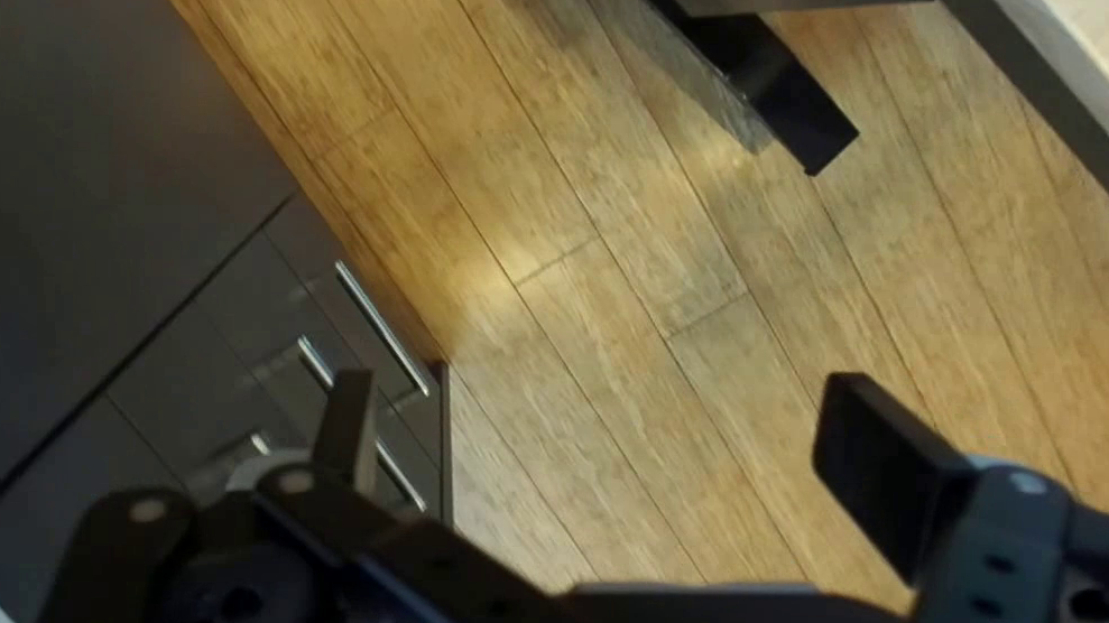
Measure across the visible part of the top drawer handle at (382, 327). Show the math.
True size ≈ 17.2 cm
Edge pixels: (335, 263), (430, 392)
Size in the image = √((430 - 335)² + (392 - 263)²) = 160 px
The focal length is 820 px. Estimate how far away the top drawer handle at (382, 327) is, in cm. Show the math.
Depth = focal length · true size / size in the image = 820 · 17.2 / 160 = 88.2 cm
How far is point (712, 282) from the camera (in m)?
1.144
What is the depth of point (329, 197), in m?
1.108
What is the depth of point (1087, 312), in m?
1.156
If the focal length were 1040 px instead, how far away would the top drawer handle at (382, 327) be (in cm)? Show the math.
Depth = focal length · true size / size in the image = 1040 · 17.2 / 160 = 111.8 cm
